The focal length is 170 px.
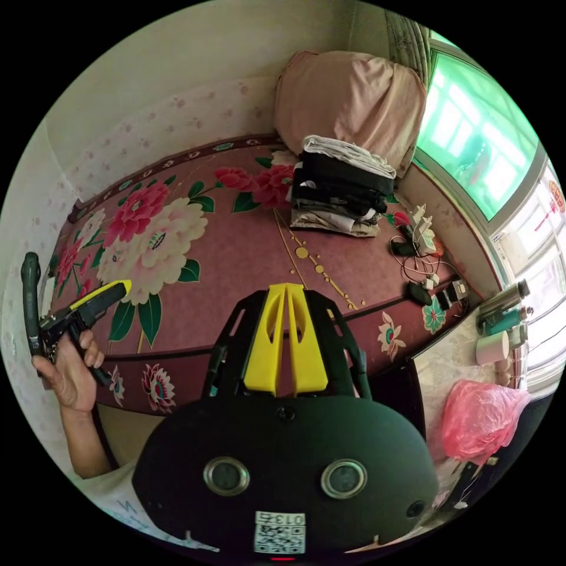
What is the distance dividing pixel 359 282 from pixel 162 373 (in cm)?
94.0

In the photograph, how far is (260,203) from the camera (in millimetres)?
895

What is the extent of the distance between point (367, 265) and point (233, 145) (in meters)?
1.680

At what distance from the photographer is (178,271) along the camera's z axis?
697 millimetres

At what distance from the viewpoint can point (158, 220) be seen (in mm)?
837

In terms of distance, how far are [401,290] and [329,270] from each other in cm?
38.6

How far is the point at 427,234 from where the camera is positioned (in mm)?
723

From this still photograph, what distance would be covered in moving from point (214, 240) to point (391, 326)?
0.945 meters

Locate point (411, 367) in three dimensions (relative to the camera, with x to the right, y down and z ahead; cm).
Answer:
(47.3, 29.6, 46.8)

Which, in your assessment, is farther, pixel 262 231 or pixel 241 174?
pixel 241 174

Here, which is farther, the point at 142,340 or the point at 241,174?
the point at 241,174

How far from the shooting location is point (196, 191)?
3.105ft

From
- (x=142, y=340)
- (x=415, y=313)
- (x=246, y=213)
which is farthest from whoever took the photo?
(x=246, y=213)

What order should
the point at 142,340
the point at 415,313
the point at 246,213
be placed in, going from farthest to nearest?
the point at 246,213 → the point at 415,313 → the point at 142,340

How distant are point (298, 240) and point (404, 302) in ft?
2.018

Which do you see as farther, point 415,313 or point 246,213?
point 246,213

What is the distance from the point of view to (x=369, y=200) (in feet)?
1.980

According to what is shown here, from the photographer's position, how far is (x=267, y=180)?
99.6 cm

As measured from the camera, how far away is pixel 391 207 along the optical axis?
3.104ft

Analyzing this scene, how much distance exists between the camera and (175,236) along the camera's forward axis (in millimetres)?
784

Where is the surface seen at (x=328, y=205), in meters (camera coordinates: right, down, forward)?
(0.196, -0.374, 0.676)

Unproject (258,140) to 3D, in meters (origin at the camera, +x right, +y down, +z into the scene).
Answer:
(-0.273, -1.516, 1.280)

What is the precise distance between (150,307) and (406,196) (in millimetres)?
1839
